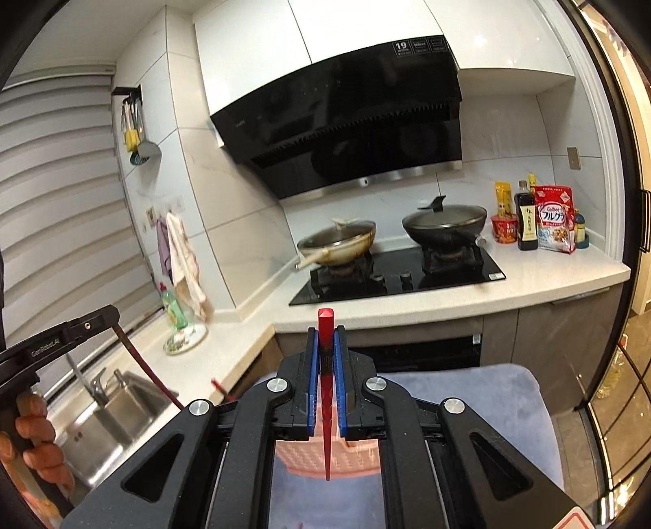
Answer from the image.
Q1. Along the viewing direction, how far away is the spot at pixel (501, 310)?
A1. It's 0.587 m away.

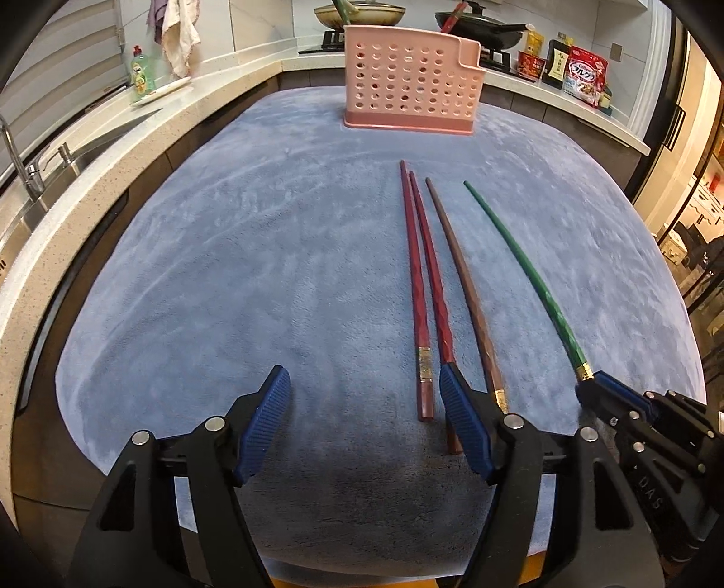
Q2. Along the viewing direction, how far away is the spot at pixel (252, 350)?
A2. It's 0.149 m away.

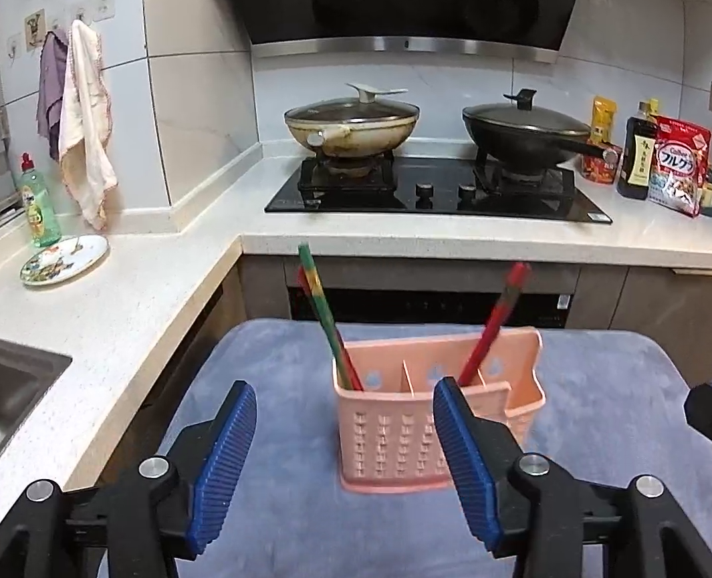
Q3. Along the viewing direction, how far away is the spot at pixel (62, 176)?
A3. It's 0.651 m away.

